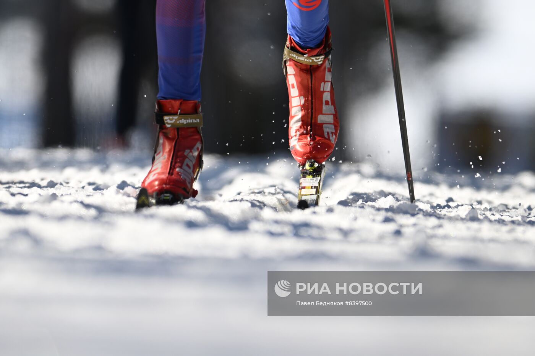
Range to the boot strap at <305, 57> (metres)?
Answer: 1.36 meters
